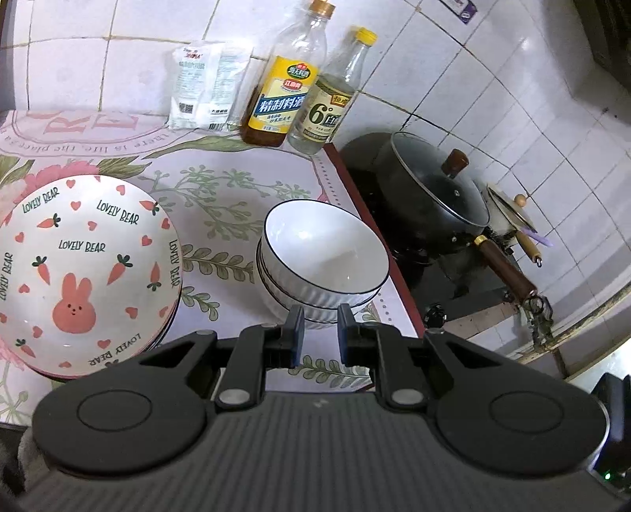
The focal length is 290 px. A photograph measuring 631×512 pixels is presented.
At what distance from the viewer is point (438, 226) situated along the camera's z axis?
0.461 metres

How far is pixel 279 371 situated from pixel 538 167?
3.608 ft

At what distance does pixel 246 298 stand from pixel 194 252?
0.081 m

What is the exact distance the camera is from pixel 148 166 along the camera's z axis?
347 mm

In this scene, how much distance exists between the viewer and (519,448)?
0.036 m

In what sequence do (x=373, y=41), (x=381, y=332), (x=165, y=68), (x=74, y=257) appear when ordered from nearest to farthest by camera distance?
(x=381, y=332) → (x=74, y=257) → (x=165, y=68) → (x=373, y=41)

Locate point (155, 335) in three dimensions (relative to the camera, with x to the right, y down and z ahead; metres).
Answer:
(-0.125, 0.069, 0.193)

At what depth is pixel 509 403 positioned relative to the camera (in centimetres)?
5.0

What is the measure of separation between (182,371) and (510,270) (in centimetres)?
43.1

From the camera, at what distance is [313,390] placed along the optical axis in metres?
0.300

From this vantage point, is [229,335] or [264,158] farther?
[264,158]

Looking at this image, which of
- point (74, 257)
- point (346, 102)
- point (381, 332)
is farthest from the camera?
point (346, 102)

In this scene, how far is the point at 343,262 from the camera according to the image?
307 millimetres

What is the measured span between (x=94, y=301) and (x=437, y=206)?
0.471 meters

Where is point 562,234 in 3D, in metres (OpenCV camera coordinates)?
(0.856, -0.037, 0.769)

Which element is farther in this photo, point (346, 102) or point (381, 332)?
point (346, 102)

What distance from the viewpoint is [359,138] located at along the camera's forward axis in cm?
62.3

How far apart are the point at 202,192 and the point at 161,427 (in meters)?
0.366

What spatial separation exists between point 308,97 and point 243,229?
0.268 m

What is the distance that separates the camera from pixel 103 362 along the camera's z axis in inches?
6.72

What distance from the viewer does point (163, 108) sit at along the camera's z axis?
0.405 metres

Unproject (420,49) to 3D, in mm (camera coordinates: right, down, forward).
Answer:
(197, -377, 451)

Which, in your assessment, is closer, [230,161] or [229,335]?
[229,335]
